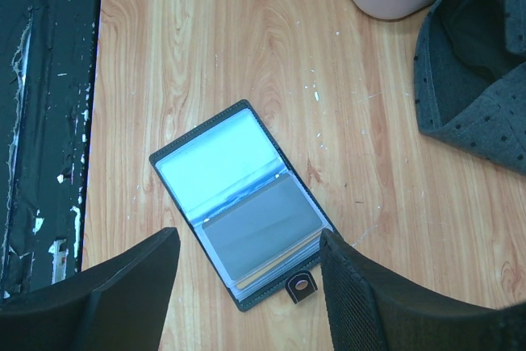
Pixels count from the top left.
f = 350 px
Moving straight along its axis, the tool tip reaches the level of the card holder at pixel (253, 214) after 9 cm.
